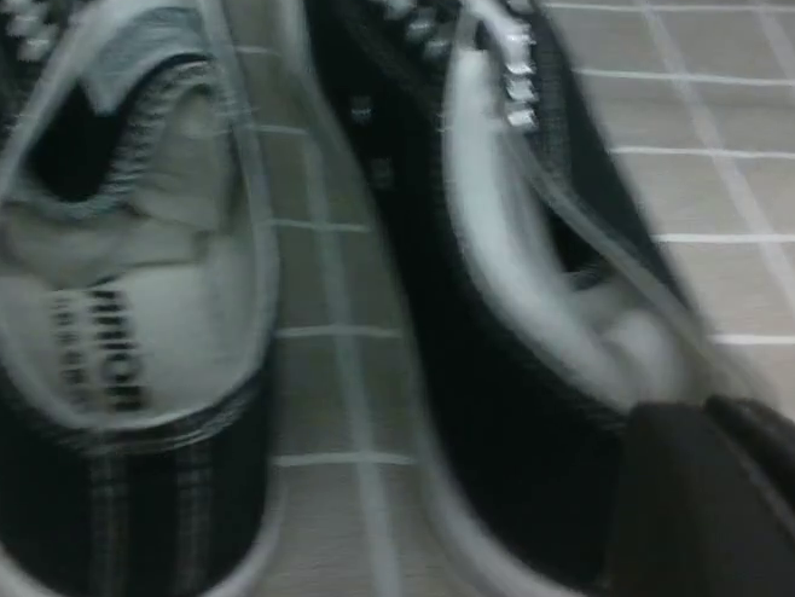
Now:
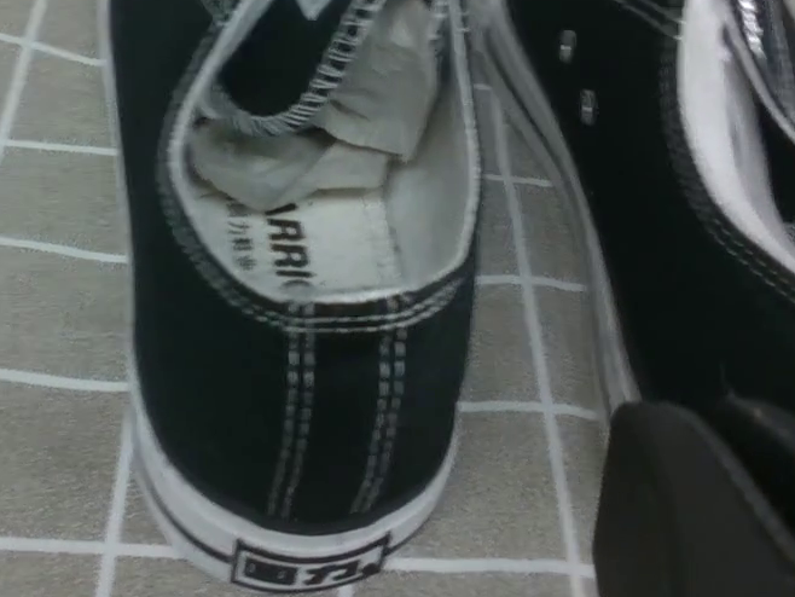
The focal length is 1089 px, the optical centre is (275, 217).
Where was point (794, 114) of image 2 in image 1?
[564, 180]
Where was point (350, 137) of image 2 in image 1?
[160, 211]
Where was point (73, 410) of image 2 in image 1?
out of view
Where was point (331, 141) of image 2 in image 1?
[143, 216]
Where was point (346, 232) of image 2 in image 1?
[165, 300]
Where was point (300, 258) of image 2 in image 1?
[122, 329]
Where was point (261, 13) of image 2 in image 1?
[59, 106]
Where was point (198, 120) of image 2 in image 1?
[9, 204]
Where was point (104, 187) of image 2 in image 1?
out of view
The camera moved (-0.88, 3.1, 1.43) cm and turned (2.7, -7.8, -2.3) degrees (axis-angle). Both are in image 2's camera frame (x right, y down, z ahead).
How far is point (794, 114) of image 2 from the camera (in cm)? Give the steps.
In image 1: (564, 180)
Lens distortion: small
Corrected for the turn = (564, 180) rotated by (-2.7, 7.8, 2.3) degrees = (730, 246)
Parallax in y = 246 - 114 = 132 px
Pixels from centre = 246 - 217 = 29 px
Depth = (focal length * move down - pixels from centre * move ahead) / parallax = (1089 * 3.1 - 29 * 1.43) / 132 = (3375.9 - 41.47) / 132 = 3334.43 / 132 = 25.3 cm
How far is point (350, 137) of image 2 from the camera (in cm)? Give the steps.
In image 1: (160, 211)
Lens distortion: small
Corrected for the turn = (160, 211) rotated by (-2.7, 7.8, 2.3) degrees = (308, 261)
Parallax in y = 261 - 137 = 124 px
Pixels from centre = 261 - 217 = 44 px
Depth = (focal length * move down - pixels from centre * move ahead) / parallax = (1089 * 3.1 - 44 * 1.43) / 124 = (3375.9 - 62.92) / 124 = 3312.98 / 124 = 26.7 cm
